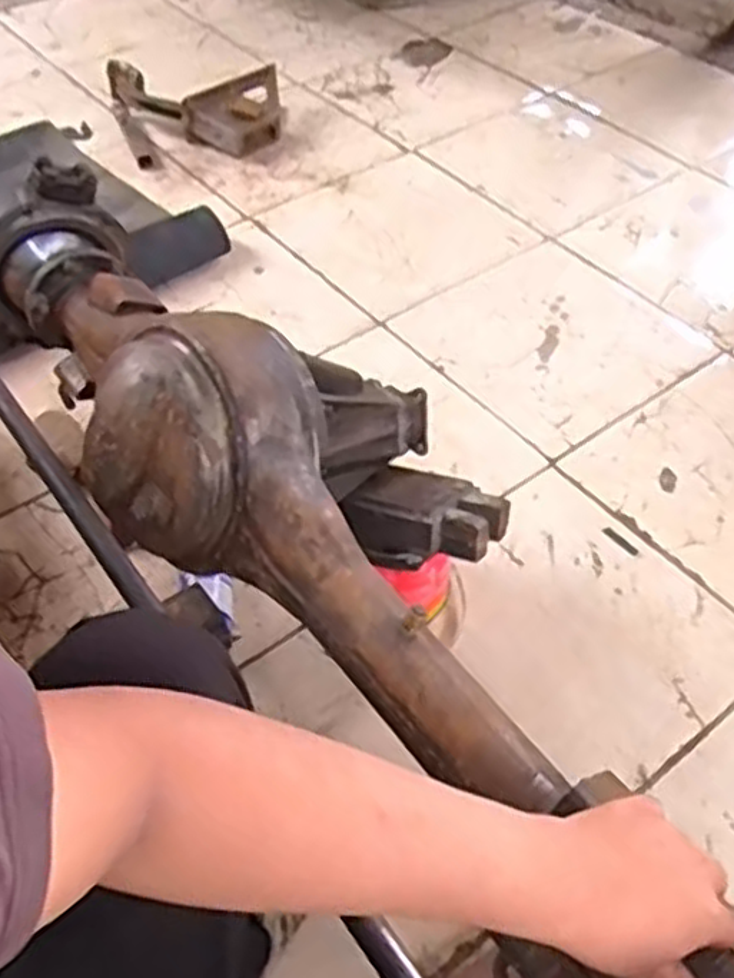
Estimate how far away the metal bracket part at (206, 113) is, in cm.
172.4
